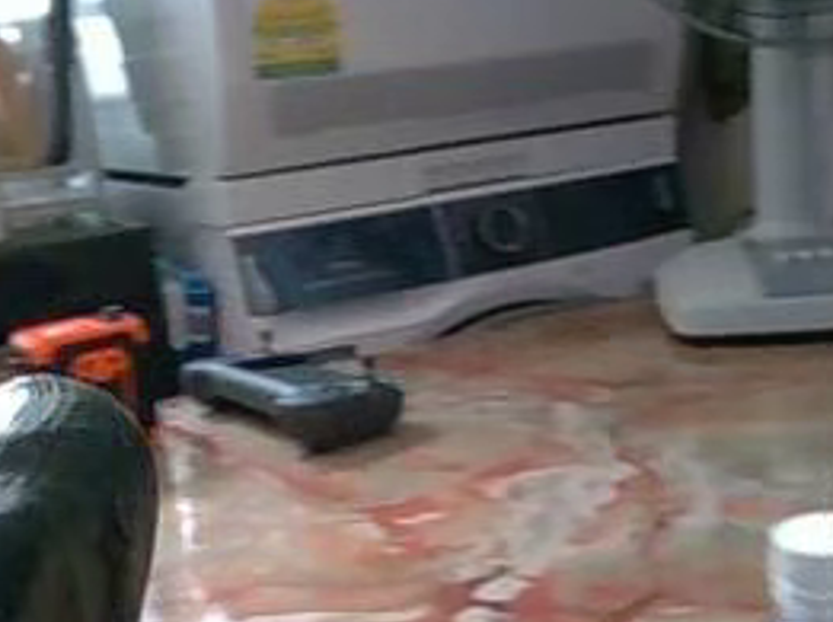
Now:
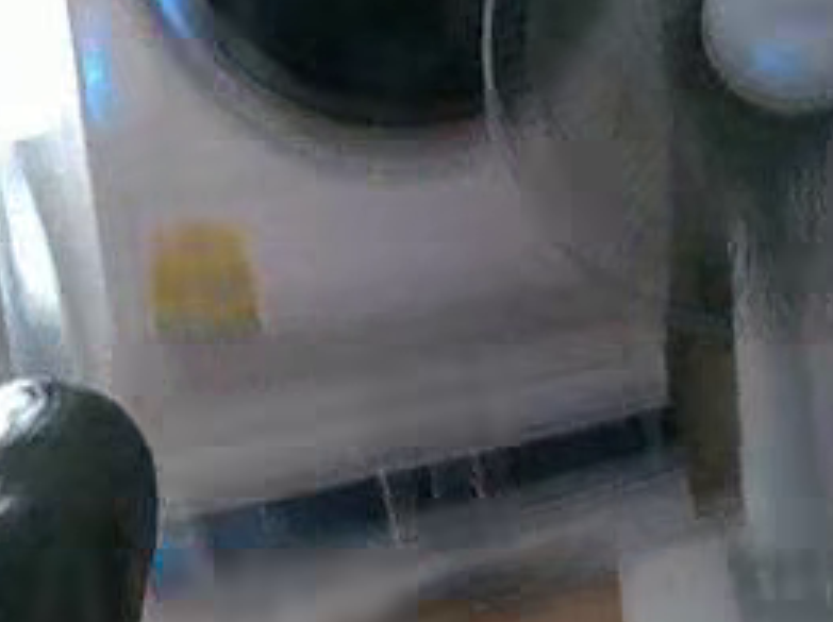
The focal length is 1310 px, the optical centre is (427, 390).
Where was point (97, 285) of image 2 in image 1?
[206, 40]
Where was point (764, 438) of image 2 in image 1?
[774, 151]
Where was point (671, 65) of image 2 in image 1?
out of view
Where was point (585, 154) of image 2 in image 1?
out of view
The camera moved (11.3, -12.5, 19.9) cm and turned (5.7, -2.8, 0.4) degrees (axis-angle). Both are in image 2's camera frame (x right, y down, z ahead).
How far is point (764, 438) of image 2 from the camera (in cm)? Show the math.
Match in image 1: (774, 151)
Lens distortion: small
With the camera's turn undone = (774, 151) rotated by (-5.7, 2.8, -0.4) degrees = (837, 279)
Shift in y = 279 - 438 = -159 px
Pixels from centre = 279 - 390 = -111 px
Depth = (focal length * move down - pixels from centre * move ahead) / shift = (1310 * (-12.5) - (-111) * 19.9) / (-159) = (-16375 - (-2208.9)) / (-159) = -14166.1 / (-159) = 89.1 cm
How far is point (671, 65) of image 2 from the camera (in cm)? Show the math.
Match in image 1: out of view, so can't triangulate
Depth by eye ~ 75.4 cm
